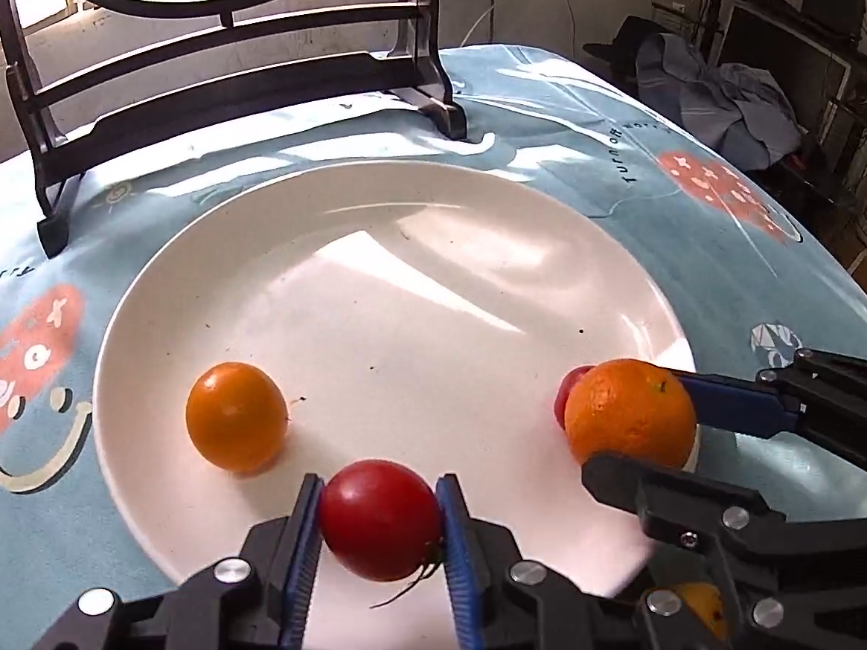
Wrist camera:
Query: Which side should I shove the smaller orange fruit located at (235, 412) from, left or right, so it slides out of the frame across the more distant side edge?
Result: left
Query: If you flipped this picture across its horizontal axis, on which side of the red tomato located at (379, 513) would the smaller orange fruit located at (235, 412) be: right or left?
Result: left
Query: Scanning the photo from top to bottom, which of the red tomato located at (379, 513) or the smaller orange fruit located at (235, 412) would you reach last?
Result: the red tomato
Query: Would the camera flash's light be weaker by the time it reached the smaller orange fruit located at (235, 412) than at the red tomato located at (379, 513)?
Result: yes
